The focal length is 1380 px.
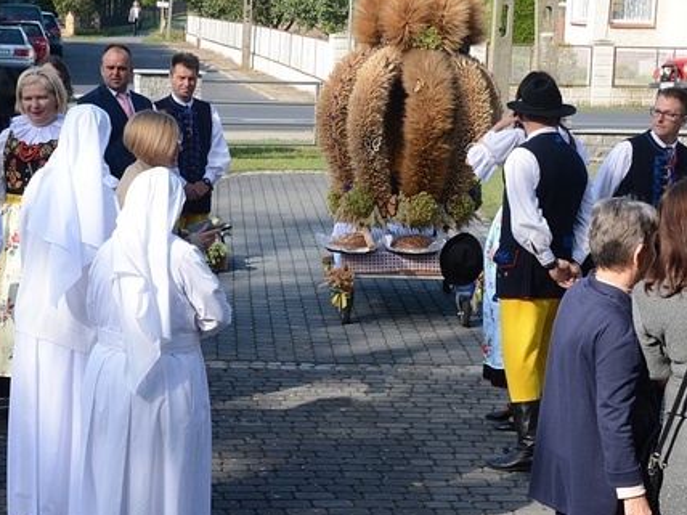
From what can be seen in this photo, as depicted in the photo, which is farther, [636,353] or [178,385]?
[178,385]

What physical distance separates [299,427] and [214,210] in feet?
27.6

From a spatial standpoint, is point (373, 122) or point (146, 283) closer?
point (146, 283)

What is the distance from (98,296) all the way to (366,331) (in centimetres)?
544

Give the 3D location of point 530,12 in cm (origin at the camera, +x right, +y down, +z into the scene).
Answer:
(680, -894, 5037)

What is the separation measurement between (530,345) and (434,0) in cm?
396

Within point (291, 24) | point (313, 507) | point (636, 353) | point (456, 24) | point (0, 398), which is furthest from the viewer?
point (291, 24)

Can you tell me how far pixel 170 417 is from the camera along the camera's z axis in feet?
17.2

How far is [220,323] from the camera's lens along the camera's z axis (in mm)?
5207

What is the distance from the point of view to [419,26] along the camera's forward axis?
1030 centimetres

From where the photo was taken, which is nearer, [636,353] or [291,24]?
[636,353]

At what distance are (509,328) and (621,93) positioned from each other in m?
30.4

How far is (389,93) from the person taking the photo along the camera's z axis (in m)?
10.4

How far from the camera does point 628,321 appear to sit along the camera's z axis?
4370 mm

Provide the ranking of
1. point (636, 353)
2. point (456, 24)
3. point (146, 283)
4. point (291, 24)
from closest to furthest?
point (636, 353)
point (146, 283)
point (456, 24)
point (291, 24)

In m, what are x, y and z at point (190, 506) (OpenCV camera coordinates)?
(-0.60, 0.97, 5.33)

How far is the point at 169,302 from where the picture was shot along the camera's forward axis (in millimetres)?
5142

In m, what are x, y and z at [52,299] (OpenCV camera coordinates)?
(-1.24, 0.18, 5.80)

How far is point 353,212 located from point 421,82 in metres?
1.19

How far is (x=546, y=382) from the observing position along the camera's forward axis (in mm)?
4672

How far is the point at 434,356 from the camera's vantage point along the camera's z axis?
9.81 metres

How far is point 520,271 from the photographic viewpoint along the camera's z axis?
706 centimetres

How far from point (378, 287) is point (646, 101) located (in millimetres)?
25694
